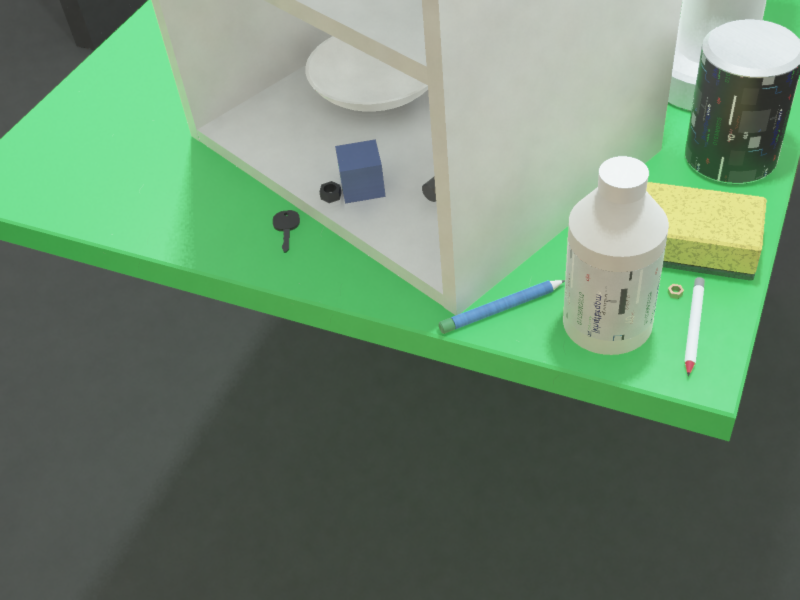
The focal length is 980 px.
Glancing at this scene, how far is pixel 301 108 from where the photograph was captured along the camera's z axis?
2.930 feet

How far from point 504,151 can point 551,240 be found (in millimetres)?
132

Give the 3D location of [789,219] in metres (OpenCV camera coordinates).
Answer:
(0.644, -0.133, 1.629)

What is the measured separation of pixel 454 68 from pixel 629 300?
0.638ft

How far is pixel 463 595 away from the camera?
1227mm

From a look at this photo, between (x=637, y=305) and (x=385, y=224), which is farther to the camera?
(x=385, y=224)

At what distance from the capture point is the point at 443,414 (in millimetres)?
1417

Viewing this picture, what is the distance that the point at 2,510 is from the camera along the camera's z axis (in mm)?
1367

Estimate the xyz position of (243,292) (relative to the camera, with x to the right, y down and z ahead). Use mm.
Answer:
(-123, -6, 772)

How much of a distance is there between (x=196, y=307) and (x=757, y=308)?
3.518ft

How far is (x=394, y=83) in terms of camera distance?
90.1 cm

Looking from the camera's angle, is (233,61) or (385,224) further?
(233,61)

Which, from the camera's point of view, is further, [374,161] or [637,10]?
[374,161]

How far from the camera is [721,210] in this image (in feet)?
2.390

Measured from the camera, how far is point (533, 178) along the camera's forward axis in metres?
0.704

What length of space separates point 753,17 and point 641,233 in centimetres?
31.5

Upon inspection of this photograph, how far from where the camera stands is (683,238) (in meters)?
0.714
